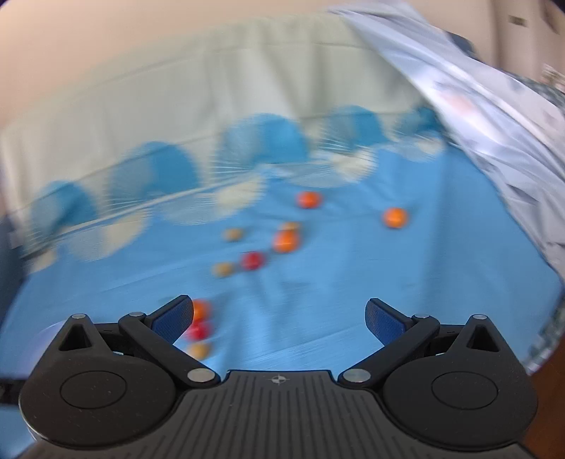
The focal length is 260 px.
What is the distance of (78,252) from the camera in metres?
0.495

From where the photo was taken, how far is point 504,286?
28.8cm

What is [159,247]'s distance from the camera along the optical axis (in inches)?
19.18

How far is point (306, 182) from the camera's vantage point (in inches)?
23.16

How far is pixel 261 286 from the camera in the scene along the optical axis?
0.378 meters

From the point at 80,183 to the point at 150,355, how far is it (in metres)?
0.674

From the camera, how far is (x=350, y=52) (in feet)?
1.976

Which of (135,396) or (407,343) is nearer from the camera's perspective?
(135,396)

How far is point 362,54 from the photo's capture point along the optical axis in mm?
612

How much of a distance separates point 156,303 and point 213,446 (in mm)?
394

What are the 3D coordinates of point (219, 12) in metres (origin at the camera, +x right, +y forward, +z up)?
(-0.160, 0.496, 0.590)

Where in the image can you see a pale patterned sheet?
(501, 117)

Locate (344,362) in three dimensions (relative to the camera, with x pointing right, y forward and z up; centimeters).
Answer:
(7.3, 26.7, -14.0)

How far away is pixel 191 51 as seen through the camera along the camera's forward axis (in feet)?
1.631

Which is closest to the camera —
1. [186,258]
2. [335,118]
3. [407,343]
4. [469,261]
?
[407,343]

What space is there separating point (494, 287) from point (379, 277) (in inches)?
7.50

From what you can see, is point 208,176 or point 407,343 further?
point 208,176

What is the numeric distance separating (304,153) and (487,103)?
54.1 centimetres
